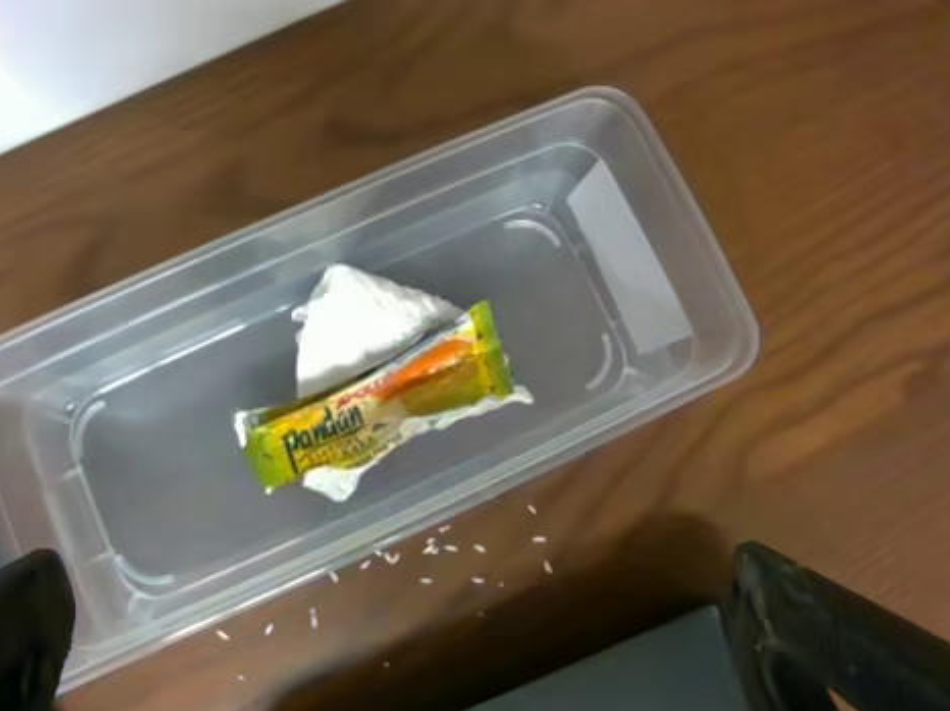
[request] What's the horizontal offset of the napkin seen at x=359, y=316 from the tool tip in this view (millimeters)?
[reply] It's 13 mm left.
[request] What is the projected distance from the fingertips to the napkin seen at x=359, y=316 along the approach direction (millimeters)?
[reply] 222 mm along the approach axis.
